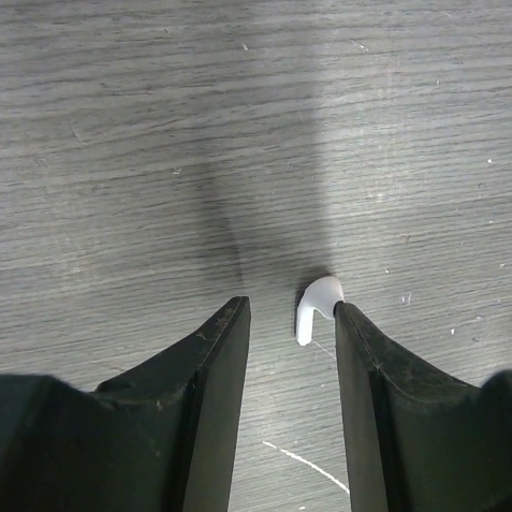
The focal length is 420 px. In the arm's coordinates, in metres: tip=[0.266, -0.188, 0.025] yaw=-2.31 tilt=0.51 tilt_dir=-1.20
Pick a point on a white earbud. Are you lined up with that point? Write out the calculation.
White earbud: at (323, 294)
Spot straight below the gripper: (282, 289)
Error right in the image ≈ 0.015 m
Error up in the image ≈ -0.001 m
Image right, in the arm's axes = (cos(yaw), sin(yaw)) = (cos(-2.31), sin(-2.31)) = (-0.674, -0.739)
Image up, in the arm's axes = (-sin(yaw), cos(yaw)) = (0.739, -0.674)
Move = error right * image right + error up * image up = 0.015 * (-0.674, -0.739) + (-0.001) * (0.739, -0.674) = (-0.011, -0.010) m
New position = tip + move = (0.266, -0.188) + (-0.011, -0.010) = (0.255, -0.198) m
Length of the move = sqrt((-0.011)^2 + (-0.010)^2) = 0.015 m
Lined up (within 0.02 m)? 0.015 < 0.02, so yes
